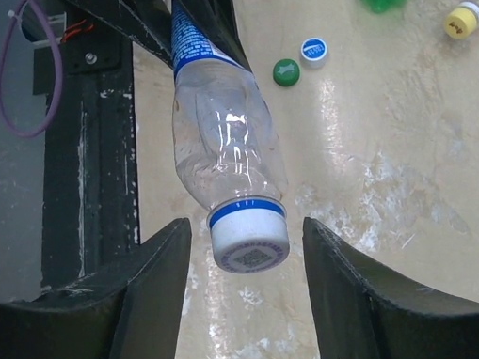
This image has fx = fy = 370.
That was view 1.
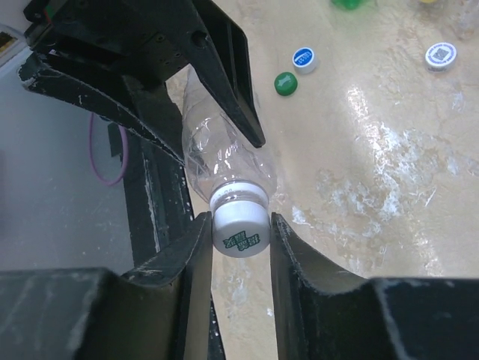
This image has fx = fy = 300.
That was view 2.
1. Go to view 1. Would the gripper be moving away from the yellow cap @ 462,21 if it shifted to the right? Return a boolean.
False
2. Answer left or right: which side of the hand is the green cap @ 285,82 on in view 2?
Right
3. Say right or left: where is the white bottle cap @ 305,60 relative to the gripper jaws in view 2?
Right
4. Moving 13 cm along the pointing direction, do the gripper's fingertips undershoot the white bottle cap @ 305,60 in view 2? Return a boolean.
True
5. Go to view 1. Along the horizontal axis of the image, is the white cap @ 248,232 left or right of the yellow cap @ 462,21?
Left
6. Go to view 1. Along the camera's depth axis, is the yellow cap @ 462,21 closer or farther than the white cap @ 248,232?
Farther
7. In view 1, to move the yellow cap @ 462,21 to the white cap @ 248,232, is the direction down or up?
Down
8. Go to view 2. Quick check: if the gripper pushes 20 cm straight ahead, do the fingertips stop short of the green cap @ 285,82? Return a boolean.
True
